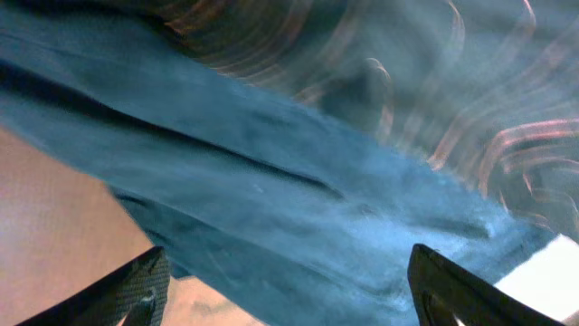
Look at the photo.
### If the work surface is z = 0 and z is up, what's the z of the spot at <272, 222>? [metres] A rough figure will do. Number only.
0.02

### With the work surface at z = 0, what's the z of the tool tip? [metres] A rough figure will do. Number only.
0.09

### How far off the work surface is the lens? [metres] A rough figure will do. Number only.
0.16

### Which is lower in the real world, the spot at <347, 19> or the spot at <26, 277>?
spot at <26, 277>

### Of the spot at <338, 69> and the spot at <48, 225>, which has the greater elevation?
spot at <338, 69>

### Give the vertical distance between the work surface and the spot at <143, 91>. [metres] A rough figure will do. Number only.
0.03

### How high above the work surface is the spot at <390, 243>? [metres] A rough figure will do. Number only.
0.02

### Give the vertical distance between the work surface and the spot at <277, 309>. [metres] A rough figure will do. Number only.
0.02

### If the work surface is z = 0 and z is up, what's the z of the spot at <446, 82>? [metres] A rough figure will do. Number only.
0.03

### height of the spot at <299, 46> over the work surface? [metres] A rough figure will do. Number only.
0.03

